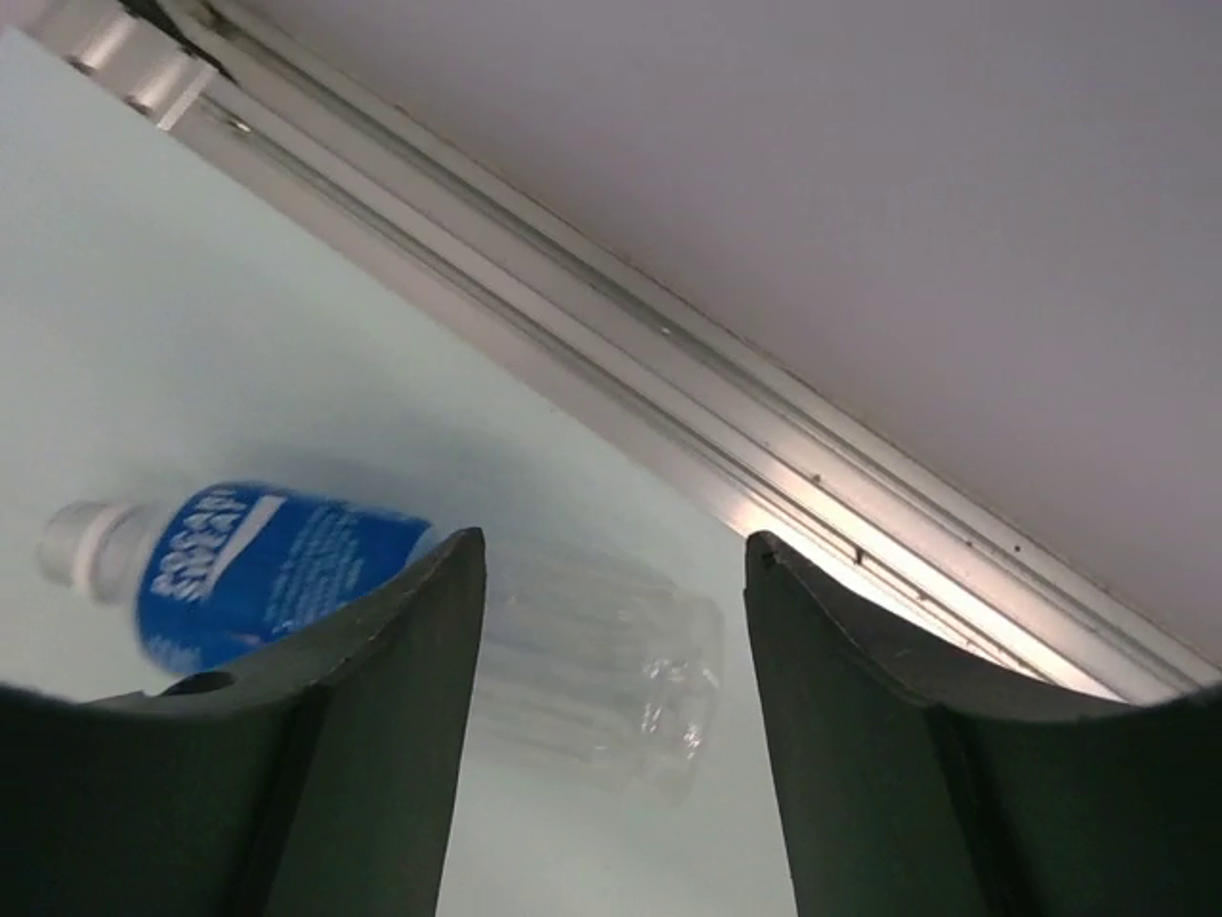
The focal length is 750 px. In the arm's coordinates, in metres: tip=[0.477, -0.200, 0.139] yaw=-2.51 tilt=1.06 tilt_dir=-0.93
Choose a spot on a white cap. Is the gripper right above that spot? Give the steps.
White cap: pixel (73, 535)
Going straight down, the gripper lands at: (623, 567)
Error right in the image ≈ -0.174 m
Error up in the image ≈ 0.010 m
Image right, in the arm's axes = (cos(yaw), sin(yaw)) = (cos(-2.51), sin(-2.51)) = (-0.807, -0.590)
Image up, in the arm's axes = (-sin(yaw), cos(yaw)) = (0.590, -0.807)
Move = error right × image right + error up × image up = -0.174 × (-0.807, -0.590) + 0.010 × (0.590, -0.807) = (0.146, 0.095) m
Target = tip + move = (0.477, -0.200) + (0.146, 0.095) = (0.623, -0.105) m
Length of the move = √(0.146² + 0.095²) = 0.174 m
Lined up (within 0.02 m)? 0.174 ≥ 0.02, so no
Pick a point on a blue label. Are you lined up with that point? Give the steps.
Blue label: pixel (252, 562)
Going straight down, the gripper lands at: (623, 567)
Error right in the image ≈ -0.097 m
Error up in the image ≈ -0.001 m
Image right, in the arm's axes = (cos(yaw), sin(yaw)) = (cos(-2.51), sin(-2.51)) = (-0.807, -0.590)
Image up, in the arm's axes = (-sin(yaw), cos(yaw)) = (0.590, -0.807)
Move = error right × image right + error up × image up = -0.097 × (-0.807, -0.590) + (-0.001) × (0.590, -0.807) = (0.078, 0.058) m
Target = tip + move = (0.477, -0.200) + (0.078, 0.058) = (0.555, -0.142) m
Length of the move = √(0.078² + 0.058²) = 0.097 m
Lined up (within 0.02 m)? 0.097 ≥ 0.02, so no
